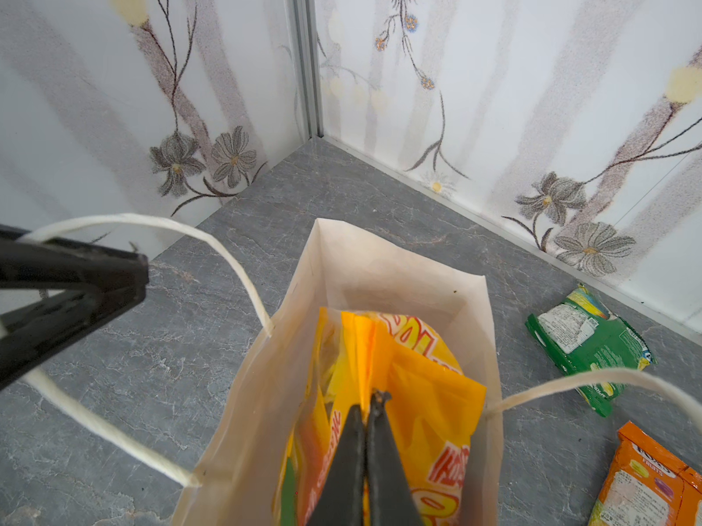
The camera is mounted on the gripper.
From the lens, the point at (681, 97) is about 313mm away.
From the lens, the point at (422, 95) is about 498mm away.
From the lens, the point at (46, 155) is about 367mm away.
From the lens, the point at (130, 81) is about 392mm away.
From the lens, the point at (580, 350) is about 384mm away.
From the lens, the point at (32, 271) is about 91mm away.
